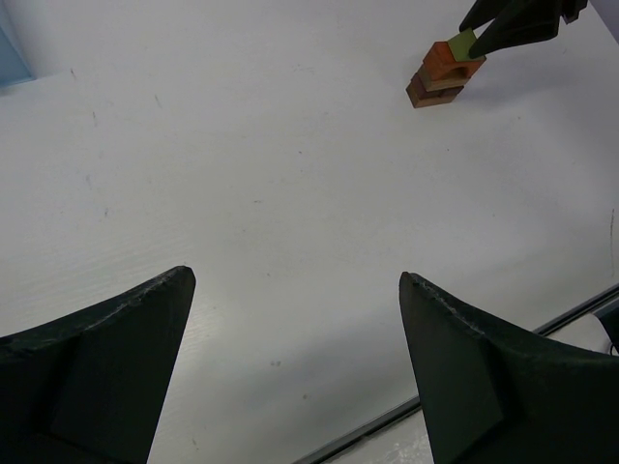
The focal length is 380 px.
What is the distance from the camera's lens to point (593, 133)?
54.2 cm

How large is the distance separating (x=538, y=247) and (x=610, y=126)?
0.26 m

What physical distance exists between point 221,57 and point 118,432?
1.408 feet

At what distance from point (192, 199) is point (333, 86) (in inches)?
8.68

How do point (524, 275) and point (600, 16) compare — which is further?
point (600, 16)

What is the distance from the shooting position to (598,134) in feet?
1.78

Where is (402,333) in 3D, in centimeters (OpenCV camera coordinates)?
(9.5, 10.0, 38.8)

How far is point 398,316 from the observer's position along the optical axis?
1.288 ft

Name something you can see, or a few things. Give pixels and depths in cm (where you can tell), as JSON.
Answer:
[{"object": "box", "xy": [11, 54]}, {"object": "tower", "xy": [443, 77], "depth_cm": 43.7}]

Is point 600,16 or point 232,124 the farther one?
point 600,16

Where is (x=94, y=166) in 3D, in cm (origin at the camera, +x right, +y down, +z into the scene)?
(-20.8, -6.7, 36.5)

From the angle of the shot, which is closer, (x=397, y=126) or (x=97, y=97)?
(x=97, y=97)

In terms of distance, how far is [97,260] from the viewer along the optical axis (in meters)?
0.34

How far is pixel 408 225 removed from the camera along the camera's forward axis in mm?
426

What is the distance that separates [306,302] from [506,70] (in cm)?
44.7

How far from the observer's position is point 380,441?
0.35 metres

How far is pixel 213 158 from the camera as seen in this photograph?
396 mm

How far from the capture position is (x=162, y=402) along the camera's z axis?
12.2 cm
